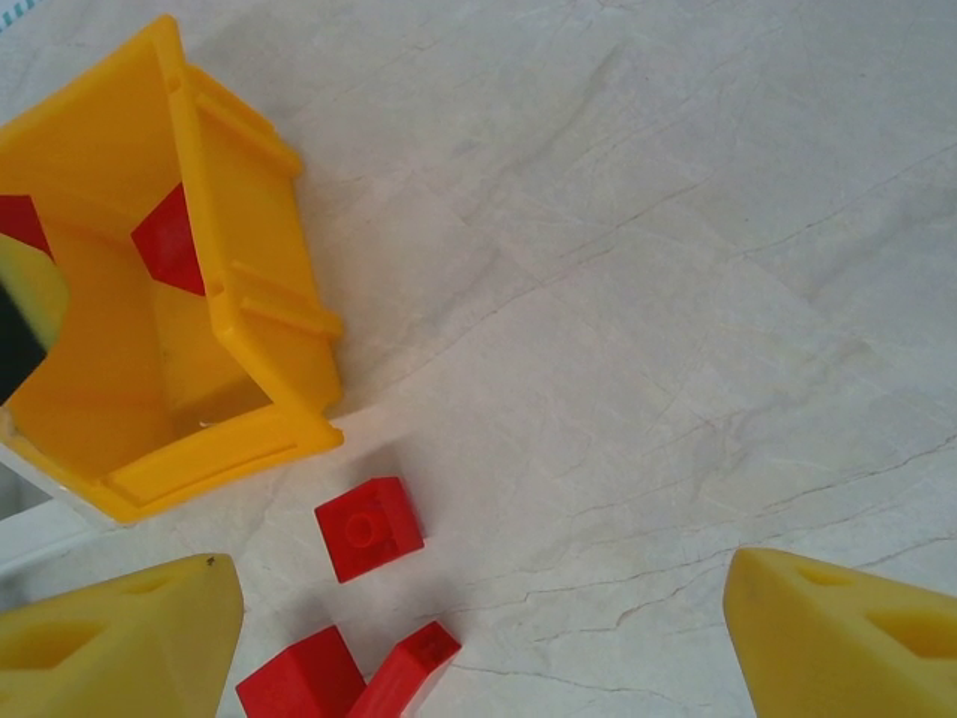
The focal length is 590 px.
> What left-right and up-down translation of the end effector aligns it with the red lego @ (x=410, y=672), leaving depth alone? A rough figure will do.
left 23 millimetres and down 117 millimetres
> how far do the fingers have to go forward to get to the orange bin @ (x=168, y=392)
A rough figure will do.
approx. 195 millimetres
> What's the z-distance of the red block @ (x=370, y=527) from the camera? A rough figure will do.
approx. 232 millimetres
> How far is the orange bin laterally from where the fingertips are? A rough figure will do.
left 159 millimetres
> distance left right from fingers to the red block @ (x=370, y=527)? A rough figure will do.
left 42 millimetres
> Please estimate how far the red lego @ (x=410, y=672) lies ahead of the gripper tips along its pointing axis. A rough figure will do.
approx. 68 millimetres
